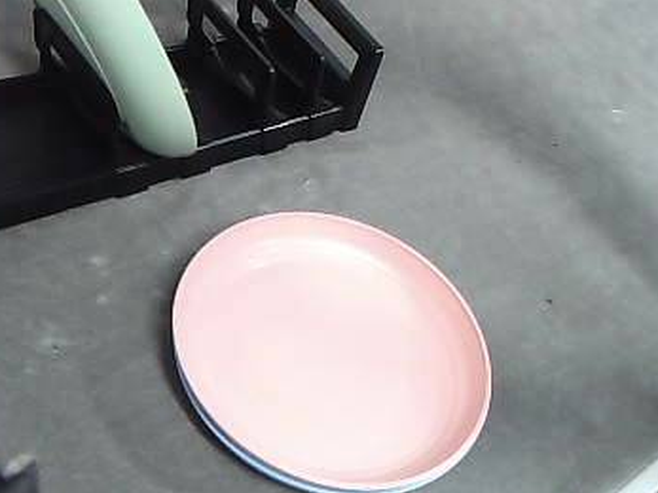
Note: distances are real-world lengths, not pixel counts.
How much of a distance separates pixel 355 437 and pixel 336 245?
0.469ft

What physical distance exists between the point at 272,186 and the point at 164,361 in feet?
0.576

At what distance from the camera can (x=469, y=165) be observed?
2.353 feet

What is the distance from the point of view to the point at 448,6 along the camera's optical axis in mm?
872

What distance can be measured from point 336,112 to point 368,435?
10.98 inches

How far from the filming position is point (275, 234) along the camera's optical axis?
0.575 metres

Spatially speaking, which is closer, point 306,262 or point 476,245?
point 306,262

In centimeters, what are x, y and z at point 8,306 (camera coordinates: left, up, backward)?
(18.9, -3.6, -51.5)

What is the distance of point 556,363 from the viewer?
0.599m

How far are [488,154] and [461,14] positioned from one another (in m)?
0.206

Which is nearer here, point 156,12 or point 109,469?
point 109,469

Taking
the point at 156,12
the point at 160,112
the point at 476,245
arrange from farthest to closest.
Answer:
1. the point at 156,12
2. the point at 476,245
3. the point at 160,112

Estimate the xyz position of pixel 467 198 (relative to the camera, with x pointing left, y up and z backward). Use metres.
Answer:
(-0.111, 0.039, -0.689)

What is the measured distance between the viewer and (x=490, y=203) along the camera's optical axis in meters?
0.693

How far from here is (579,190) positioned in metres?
0.734

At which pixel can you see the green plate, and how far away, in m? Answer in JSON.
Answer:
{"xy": [93, 4], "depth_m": 0.466}

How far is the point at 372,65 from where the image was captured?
2.164 feet

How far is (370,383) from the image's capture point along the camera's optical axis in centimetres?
53.5
